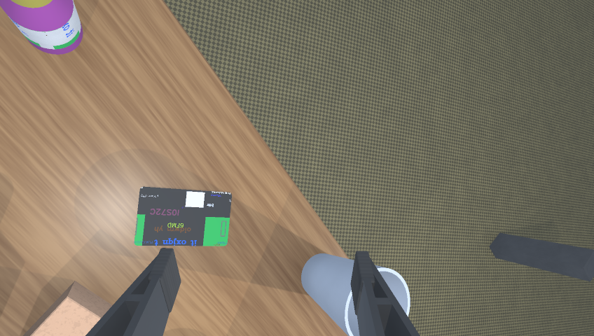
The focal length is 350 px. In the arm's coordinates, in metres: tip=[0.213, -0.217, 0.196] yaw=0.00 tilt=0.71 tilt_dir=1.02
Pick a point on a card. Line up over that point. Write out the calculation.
Card: at (182, 217)
Spot straight below the gripper: (187, 208)
Gap right in the picture ~ -0.004 m
Gap up in the picture ~ -0.009 m
Picture right, in the arm's axes = (cos(yaw), sin(yaw)) = (cos(0.00), sin(0.00)) = (1.000, 0.000)
Picture up, in the arm's axes = (-sin(yaw), cos(yaw)) = (0.000, 1.000)
Move = gap right * picture right + gap up * picture up = -0.004 * (1.000, 0.000) + (-0.009) * (0.000, 1.000) = (-0.004, -0.009) m
Target = tip + move = (0.213, -0.217) + (-0.004, -0.009) = (0.209, -0.226) m
Distance to move = sqrt((-0.004)**2 + (-0.009)**2) = 0.010 m
Lined up before moving (within 0.02 m)? 0.010 < 0.02, so yes
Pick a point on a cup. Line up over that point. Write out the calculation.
Cup: at (336, 290)
Spot straight below the gripper: (187, 208)
Gap right in the picture ~ 0.119 m
Gap up in the picture ~ -0.068 m
Picture right, in the arm's axes = (cos(yaw), sin(yaw)) = (cos(0.00), sin(0.00)) = (1.000, 0.000)
Picture up, in the arm's axes = (-sin(yaw), cos(yaw)) = (0.000, 1.000)
Move = gap right * picture right + gap up * picture up = 0.119 * (1.000, 0.000) + (-0.068) * (0.000, 1.000) = (0.119, -0.068) m
Target = tip + move = (0.213, -0.217) + (0.119, -0.068) = (0.332, -0.285) m
Distance to move = sqrt(0.119**2 + (-0.068)**2) = 0.137 m
Lined up before moving (within 0.02 m)? 0.137 >= 0.02, so no
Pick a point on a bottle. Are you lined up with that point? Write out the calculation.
Bottle: at (46, 23)
Spot straight below the gripper: (187, 208)
Gap right in the picture ~ -0.103 m
Gap up in the picture ~ 0.134 m
Picture right, in the arm's axes = (cos(yaw), sin(yaw)) = (cos(0.00), sin(0.00)) = (1.000, 0.000)
Picture up, in the arm's axes = (-sin(yaw), cos(yaw)) = (0.000, 1.000)
Move = gap right * picture right + gap up * picture up = -0.103 * (1.000, 0.000) + 0.134 * (0.000, 1.000) = (-0.103, 0.134) m
Target = tip + move = (0.213, -0.217) + (-0.103, 0.134) = (0.110, -0.083) m
Distance to move = sqrt((-0.103)**2 + 0.134**2) = 0.169 m
Lined up (within 0.02 m)? 0.169 >= 0.02, so no
